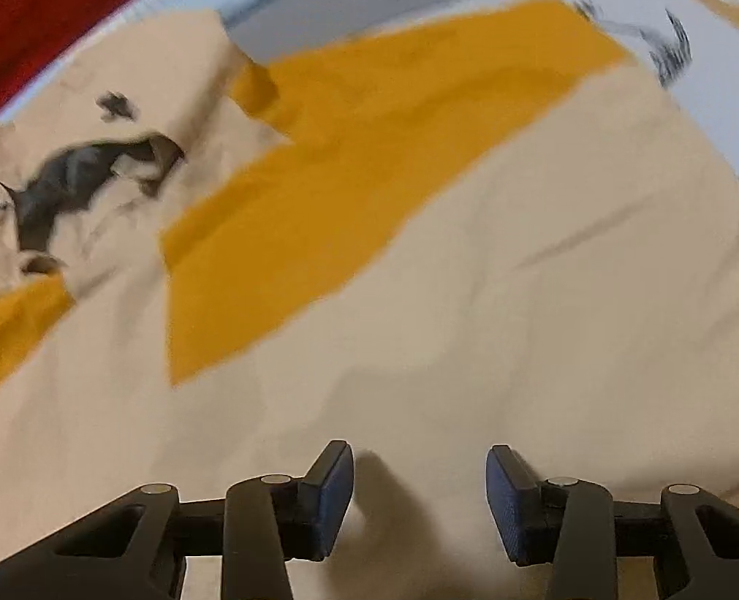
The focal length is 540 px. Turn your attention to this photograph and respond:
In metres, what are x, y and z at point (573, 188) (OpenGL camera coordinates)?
(0.071, 0.040, -0.180)

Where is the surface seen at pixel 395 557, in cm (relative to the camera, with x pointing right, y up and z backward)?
(0.6, -7.0, -13.8)

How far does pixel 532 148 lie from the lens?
7.60 inches

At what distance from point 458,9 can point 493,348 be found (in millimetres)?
260

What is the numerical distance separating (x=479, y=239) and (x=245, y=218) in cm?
10.6

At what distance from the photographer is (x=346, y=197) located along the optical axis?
220 millimetres

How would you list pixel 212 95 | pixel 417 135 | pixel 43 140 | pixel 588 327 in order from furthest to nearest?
pixel 43 140 → pixel 212 95 → pixel 417 135 → pixel 588 327

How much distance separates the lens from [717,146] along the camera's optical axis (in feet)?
0.665

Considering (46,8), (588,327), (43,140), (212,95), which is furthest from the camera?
(46,8)

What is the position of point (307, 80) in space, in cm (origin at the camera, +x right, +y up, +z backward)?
(-3.8, 12.7, -29.9)

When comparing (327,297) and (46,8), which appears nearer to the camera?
(327,297)

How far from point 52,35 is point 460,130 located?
540 mm

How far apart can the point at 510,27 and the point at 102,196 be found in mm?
265

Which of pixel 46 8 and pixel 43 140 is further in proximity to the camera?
pixel 46 8

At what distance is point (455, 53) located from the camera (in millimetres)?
271

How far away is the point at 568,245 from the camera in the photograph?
0.562 feet

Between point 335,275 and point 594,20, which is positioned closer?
point 335,275

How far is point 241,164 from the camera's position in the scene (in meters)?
0.261

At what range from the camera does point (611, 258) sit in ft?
0.537

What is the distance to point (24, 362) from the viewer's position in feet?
0.819

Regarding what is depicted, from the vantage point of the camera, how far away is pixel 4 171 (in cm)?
35.1

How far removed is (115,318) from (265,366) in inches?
3.70

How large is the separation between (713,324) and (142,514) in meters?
0.157
